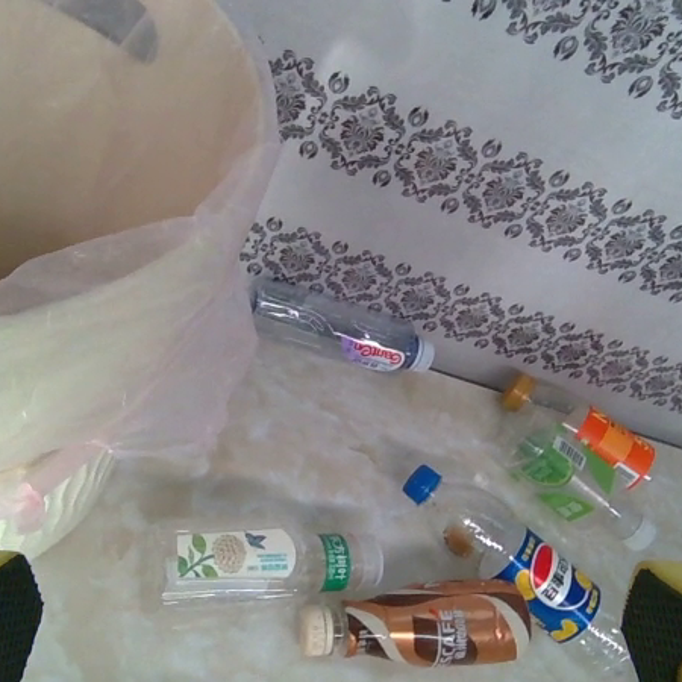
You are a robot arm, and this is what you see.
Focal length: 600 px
Q: Splitting the photo into two halves along a vertical line through the gripper, is the blue-capped cola bottle at pixel 532,569 missing from the left or right part?
A: Left
Q: If the blue-capped cola bottle at pixel 532,569 were pushed straight away from the green-labelled bottle at pixel 259,558, which way would it move from the camera's view, left or right?
A: Right
